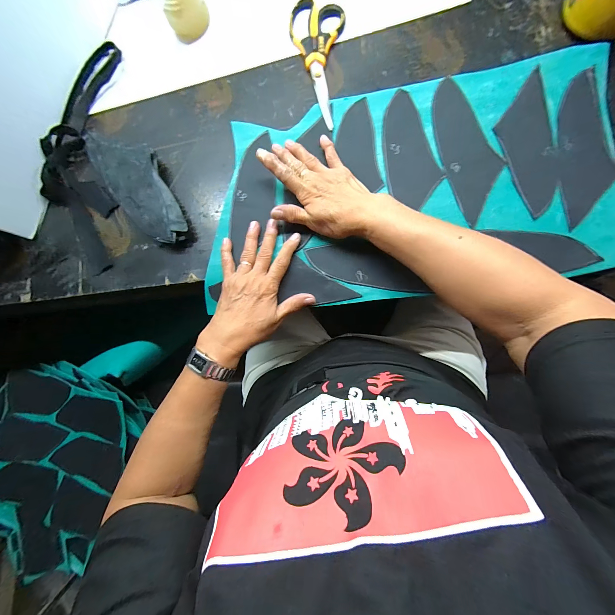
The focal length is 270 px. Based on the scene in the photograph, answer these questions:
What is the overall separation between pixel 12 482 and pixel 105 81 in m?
0.838

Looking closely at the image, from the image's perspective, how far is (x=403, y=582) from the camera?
0.142 meters

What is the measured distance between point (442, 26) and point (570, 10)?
0.505 ft

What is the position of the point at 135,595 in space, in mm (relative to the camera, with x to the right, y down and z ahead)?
(-122, 204, 189)

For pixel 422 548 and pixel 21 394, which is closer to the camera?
pixel 422 548

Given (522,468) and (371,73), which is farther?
(371,73)

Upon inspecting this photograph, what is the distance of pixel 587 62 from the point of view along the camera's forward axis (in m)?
0.344

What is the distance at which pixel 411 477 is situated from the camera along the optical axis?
180 mm

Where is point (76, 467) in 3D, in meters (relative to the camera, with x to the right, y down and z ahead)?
(-0.487, 0.338, 0.563)

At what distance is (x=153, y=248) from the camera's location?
0.386 m

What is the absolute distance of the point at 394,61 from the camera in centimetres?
38.2

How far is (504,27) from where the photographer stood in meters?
0.370

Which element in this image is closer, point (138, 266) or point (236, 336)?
point (236, 336)

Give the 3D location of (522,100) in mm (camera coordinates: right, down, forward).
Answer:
(284, -273, 352)

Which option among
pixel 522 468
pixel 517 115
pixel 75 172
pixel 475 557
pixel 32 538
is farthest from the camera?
pixel 32 538

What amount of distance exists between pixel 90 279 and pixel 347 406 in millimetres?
409

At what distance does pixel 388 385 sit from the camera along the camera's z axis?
0.885ft

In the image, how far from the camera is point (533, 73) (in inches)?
13.85

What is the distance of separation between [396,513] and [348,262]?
27.6cm

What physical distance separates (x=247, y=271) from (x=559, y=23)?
539mm

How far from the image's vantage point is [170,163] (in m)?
0.389

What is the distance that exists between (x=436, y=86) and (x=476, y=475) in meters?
0.458

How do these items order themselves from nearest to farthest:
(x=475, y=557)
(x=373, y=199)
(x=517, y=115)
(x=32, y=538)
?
(x=475, y=557), (x=373, y=199), (x=517, y=115), (x=32, y=538)
